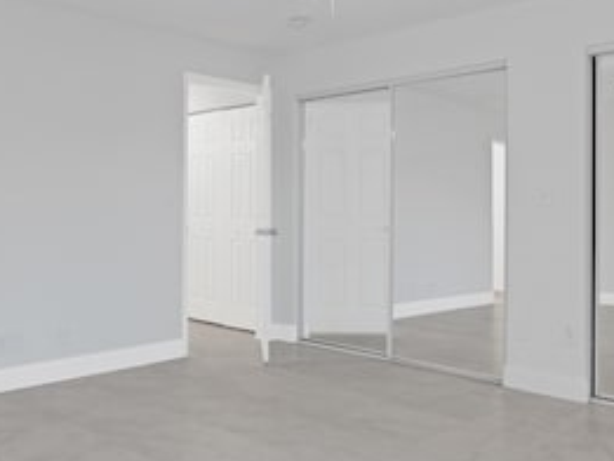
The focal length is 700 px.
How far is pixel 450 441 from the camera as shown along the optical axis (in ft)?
12.8

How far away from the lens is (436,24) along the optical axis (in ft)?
17.7

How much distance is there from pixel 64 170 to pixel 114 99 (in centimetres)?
69

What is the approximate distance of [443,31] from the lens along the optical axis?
5.38 metres

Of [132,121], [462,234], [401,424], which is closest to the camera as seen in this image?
[401,424]

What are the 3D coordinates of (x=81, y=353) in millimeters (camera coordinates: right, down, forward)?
(-1672, 900, 5024)

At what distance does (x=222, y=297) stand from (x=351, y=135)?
2.27 m

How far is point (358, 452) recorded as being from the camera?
3.67 metres

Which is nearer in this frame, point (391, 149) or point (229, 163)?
point (391, 149)

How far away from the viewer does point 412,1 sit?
4.87m

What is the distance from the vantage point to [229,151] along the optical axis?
7.11 m

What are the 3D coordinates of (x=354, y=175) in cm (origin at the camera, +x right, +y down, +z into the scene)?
(39, -50, 620)

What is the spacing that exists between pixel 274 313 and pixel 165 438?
2.91m

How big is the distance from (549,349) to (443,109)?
7.26ft

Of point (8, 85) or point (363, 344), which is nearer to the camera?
point (8, 85)

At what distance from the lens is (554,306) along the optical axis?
15.9 feet

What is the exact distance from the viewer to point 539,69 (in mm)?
4883

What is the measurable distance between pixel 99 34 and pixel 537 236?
3482 mm

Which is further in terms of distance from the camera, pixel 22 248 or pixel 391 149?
pixel 391 149

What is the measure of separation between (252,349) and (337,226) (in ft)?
4.35

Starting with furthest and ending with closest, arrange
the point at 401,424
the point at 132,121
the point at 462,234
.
the point at 462,234
the point at 132,121
the point at 401,424

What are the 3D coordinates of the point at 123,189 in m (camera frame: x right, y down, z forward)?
(-1.44, -0.33, 5.28)

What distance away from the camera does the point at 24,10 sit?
464 centimetres
